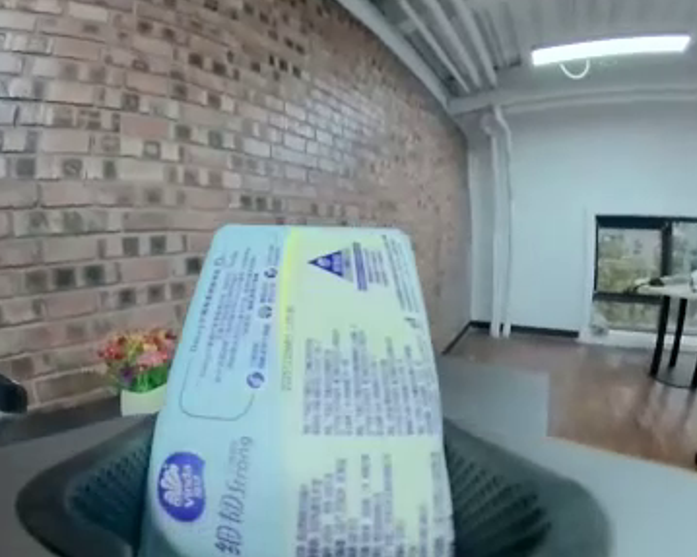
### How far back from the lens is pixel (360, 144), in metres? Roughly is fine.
approx. 1.4 meters

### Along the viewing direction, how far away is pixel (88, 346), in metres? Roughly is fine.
approx. 0.5 meters

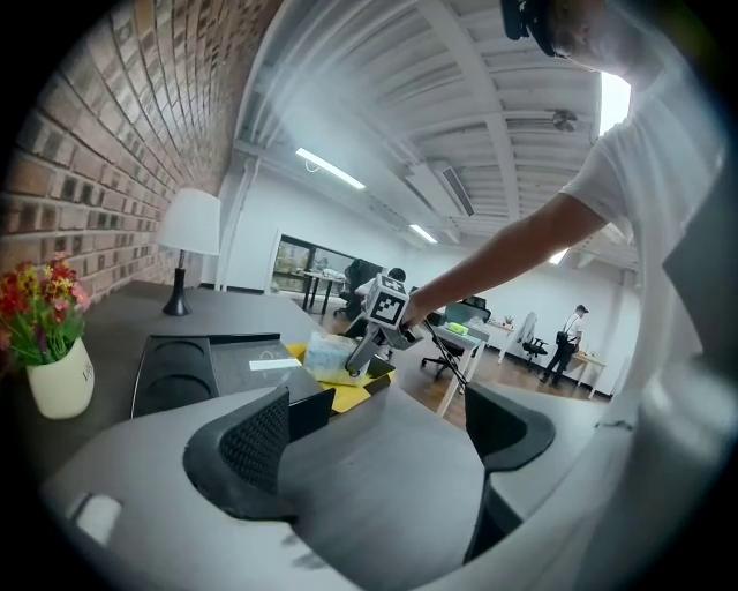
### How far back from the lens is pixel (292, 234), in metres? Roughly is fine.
approx. 3.2 meters

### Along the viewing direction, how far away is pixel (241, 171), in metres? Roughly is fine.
approx. 2.2 meters

